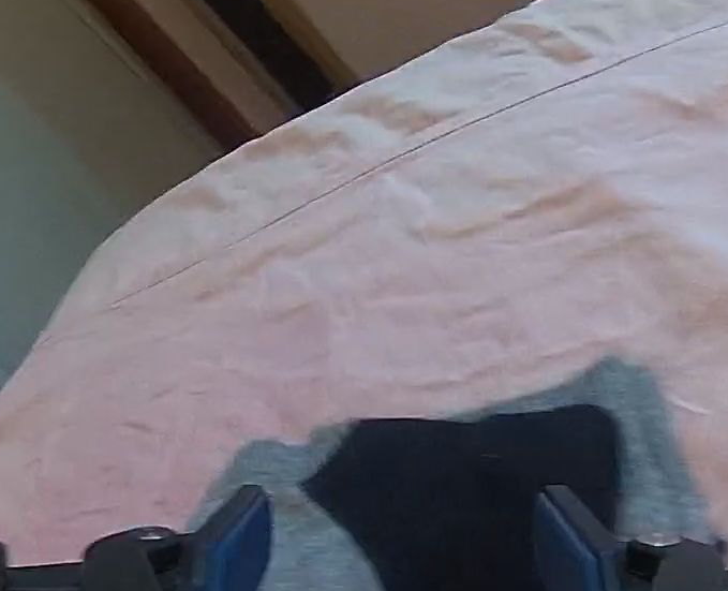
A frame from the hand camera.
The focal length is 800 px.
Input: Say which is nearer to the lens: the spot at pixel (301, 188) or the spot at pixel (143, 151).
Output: spot at pixel (301, 188)
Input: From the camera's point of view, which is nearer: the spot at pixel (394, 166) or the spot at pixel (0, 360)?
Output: spot at pixel (394, 166)
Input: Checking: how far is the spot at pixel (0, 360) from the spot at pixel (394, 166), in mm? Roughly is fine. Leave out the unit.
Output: 757
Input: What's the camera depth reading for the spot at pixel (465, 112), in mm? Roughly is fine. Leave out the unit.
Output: 467
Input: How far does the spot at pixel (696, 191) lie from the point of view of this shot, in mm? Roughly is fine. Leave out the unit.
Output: 290
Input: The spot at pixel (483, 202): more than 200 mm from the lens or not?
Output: yes
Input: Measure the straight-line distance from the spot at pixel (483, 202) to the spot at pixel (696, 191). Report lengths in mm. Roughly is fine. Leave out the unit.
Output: 119
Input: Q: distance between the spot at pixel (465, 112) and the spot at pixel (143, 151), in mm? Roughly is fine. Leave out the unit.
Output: 1060
